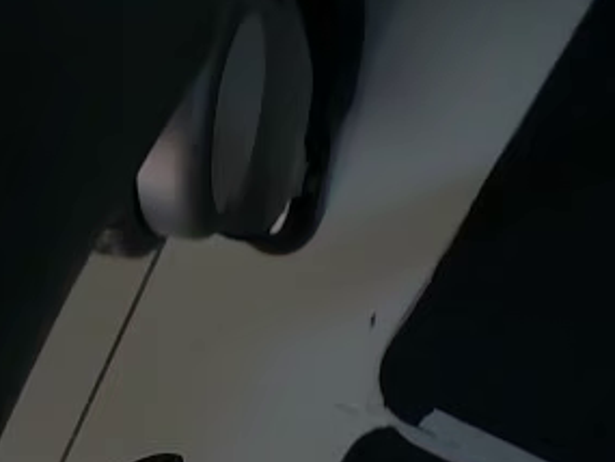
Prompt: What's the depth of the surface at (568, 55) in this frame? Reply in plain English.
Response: In camera coordinates, the surface at (568, 55) has a depth of 58.1 centimeters.

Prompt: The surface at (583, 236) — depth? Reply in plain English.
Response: Looking through the camera, the surface at (583, 236) is about 60.6 centimeters away.

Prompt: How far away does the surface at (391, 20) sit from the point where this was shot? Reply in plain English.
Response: From where the picture was taken, the surface at (391, 20) is about 58.1 centimeters away.

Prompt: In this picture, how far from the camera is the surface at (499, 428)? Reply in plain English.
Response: From where the picture was taken, the surface at (499, 428) is about 63.9 centimeters away.

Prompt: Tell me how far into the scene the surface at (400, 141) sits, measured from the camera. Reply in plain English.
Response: Looking through the camera, the surface at (400, 141) is about 59.8 centimeters away.

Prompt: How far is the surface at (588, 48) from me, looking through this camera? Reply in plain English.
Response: From the viewpoint of this photo, the surface at (588, 48) is 58.0 centimeters away.

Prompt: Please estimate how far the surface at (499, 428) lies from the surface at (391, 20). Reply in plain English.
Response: In the real scene, the surface at (499, 428) and the surface at (391, 20) are separated by 30.3 centimeters, point to point.

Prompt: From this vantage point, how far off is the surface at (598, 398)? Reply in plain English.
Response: Measured from the camera, the surface at (598, 398) is 62.9 centimeters away.

